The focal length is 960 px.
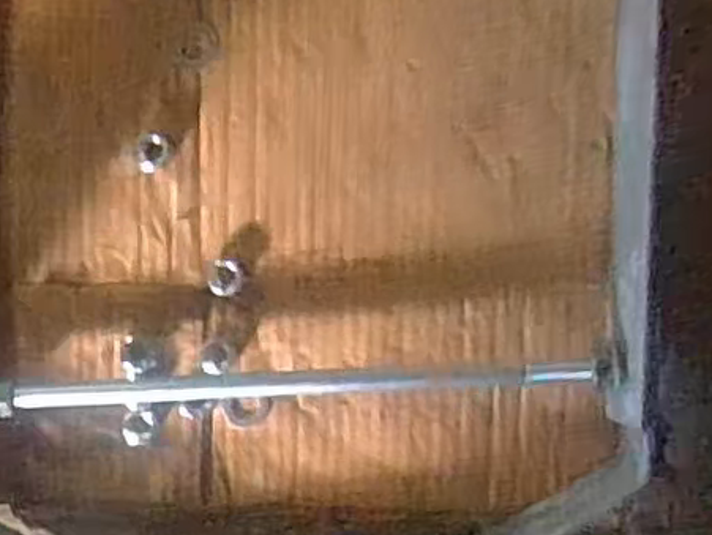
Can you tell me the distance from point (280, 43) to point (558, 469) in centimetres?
26.4

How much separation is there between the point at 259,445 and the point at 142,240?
127 millimetres

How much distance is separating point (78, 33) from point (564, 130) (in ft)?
0.83

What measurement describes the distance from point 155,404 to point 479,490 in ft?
0.58

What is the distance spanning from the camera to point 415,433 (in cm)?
51.3

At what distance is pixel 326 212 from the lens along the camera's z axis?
0.51m

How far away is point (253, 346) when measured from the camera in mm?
507

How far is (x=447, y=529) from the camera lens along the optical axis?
1.692 ft

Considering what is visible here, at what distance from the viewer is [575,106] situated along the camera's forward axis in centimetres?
51.1

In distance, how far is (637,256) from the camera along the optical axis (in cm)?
47.5

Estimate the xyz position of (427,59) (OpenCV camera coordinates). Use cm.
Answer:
(3.4, -10.4, 50.8)

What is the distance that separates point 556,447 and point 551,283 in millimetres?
86

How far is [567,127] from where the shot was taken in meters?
0.51

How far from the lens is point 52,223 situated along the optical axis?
1.646ft

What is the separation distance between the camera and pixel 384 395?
0.51 metres

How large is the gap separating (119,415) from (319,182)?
0.16 metres

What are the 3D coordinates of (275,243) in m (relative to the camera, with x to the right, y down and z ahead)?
(-0.043, -0.012, 0.506)

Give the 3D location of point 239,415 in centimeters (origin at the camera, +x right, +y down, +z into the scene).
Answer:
(-6.3, 8.0, 50.9)
